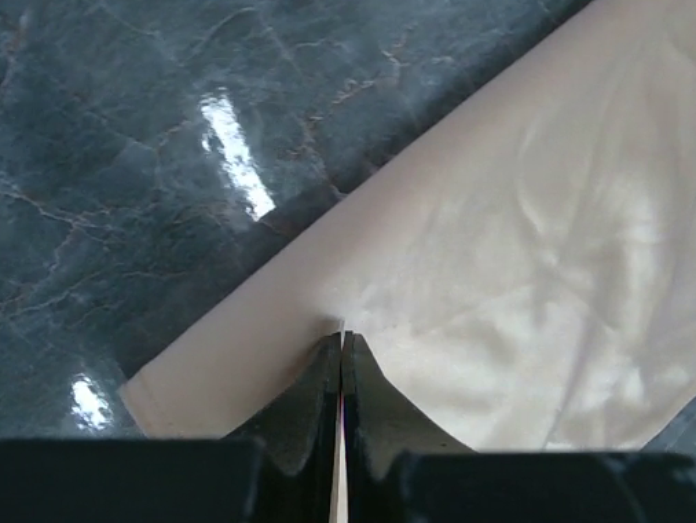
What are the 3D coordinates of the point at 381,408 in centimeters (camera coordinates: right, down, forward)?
(0.6, 2.6, 9.3)

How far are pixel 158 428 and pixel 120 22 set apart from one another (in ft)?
0.33

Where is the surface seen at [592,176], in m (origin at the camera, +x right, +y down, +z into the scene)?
(0.093, -0.032, 0.204)

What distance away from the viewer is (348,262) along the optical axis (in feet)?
0.52

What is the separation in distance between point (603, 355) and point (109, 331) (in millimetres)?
216

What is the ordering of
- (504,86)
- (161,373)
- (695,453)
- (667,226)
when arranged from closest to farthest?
(161,373), (504,86), (667,226), (695,453)

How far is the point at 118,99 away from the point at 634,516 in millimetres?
125

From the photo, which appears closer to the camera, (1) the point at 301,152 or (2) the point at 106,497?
(2) the point at 106,497

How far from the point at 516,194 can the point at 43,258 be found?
0.14m

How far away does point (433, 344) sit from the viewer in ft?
0.64

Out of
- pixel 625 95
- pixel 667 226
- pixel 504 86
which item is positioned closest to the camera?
pixel 504 86

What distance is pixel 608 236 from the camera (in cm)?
22.2

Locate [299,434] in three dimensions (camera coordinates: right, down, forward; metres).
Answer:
(-0.007, 0.026, 0.080)

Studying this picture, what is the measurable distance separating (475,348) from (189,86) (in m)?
0.14

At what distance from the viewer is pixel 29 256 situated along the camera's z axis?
0.12 m

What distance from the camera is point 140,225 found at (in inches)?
5.25

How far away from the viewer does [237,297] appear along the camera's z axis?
0.15m

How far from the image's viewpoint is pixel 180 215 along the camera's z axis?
13.7cm

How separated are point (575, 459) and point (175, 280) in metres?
0.12

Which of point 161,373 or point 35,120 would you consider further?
point 161,373

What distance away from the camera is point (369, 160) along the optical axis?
0.16 meters

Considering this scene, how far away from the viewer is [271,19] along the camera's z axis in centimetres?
13.1
